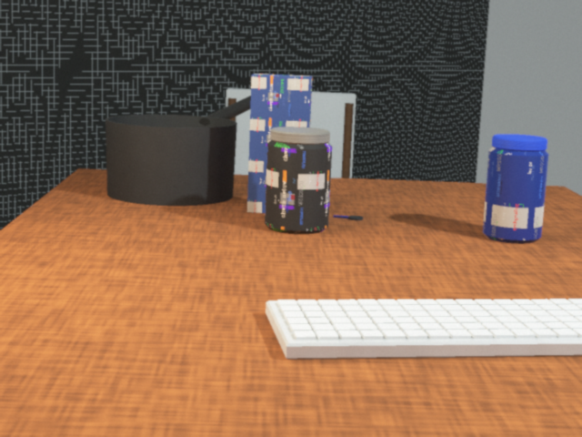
Which of the two, the keyboard at (426,328) or the spot at pixel (407,253), is further from the camera?
The spot at pixel (407,253)

Which would the camera see as farther away: the pot at (173,157) or the spot at pixel (469,288)?
The pot at (173,157)

How much larger is the depth of the spot at pixel (521,176) than that of the spot at pixel (559,343)?
About 1.4 ft

Is the camera more than 10 ft away from the jar at (516,188)? Answer yes or no.
No

Need depth of the spot at pixel (363,52) from the camera.
About 18.6 ft

i need the depth for the spot at pixel (295,143)
About 4.2 ft

I'd like the distance from the camera to the spot at pixel (295,192).
About 4.3 ft

